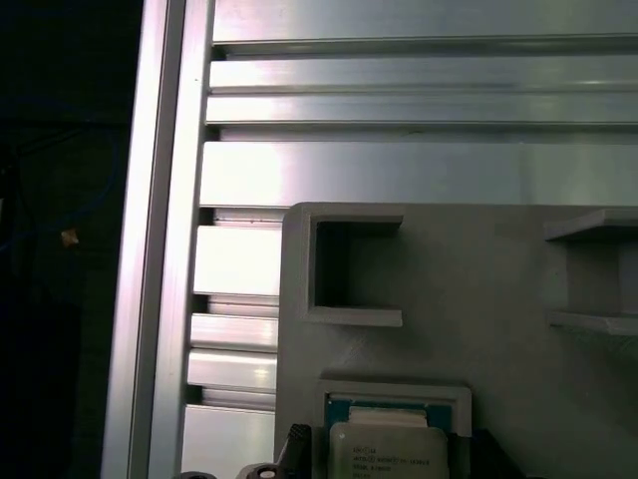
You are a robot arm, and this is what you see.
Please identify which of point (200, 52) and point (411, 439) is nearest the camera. point (411, 439)
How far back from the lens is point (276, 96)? about 18 centimeters
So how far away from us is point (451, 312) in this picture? about 16 centimeters
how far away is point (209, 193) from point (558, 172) about 15 centimeters
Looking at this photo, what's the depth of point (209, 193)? about 18 centimeters
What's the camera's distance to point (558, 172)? about 17 centimeters
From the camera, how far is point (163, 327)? about 18 centimeters
